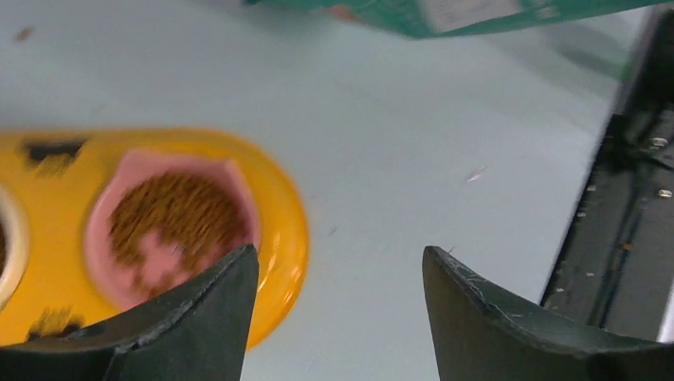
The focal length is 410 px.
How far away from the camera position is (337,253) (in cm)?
37.6

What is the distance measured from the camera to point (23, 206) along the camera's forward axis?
0.31m

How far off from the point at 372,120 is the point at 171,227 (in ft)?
0.70

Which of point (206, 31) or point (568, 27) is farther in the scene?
point (568, 27)

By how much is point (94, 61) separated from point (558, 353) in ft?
1.47

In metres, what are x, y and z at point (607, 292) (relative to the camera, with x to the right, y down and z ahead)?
(0.272, 0.103, 0.400)

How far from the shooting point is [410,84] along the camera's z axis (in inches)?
16.97

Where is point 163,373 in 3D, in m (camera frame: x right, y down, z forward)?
(-0.031, 0.033, 0.072)

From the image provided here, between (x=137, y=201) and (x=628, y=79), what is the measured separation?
539 millimetres

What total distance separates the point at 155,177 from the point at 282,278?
0.13 metres

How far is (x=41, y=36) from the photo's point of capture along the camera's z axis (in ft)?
1.28

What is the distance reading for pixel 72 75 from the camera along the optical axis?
0.38 metres

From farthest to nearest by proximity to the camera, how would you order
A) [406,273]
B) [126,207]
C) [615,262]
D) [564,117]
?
[564,117]
[615,262]
[406,273]
[126,207]

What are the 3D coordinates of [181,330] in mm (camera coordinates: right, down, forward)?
(-31, 28, 80)

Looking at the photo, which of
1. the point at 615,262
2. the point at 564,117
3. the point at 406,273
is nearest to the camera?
the point at 406,273

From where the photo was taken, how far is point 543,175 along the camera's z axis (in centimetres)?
42.6

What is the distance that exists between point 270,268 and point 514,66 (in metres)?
0.35

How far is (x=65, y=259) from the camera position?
30.3cm

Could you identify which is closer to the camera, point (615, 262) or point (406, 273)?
point (406, 273)

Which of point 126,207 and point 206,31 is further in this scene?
point 206,31

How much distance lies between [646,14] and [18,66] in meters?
0.69

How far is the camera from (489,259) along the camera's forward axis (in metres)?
0.40

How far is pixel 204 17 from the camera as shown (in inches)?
16.43
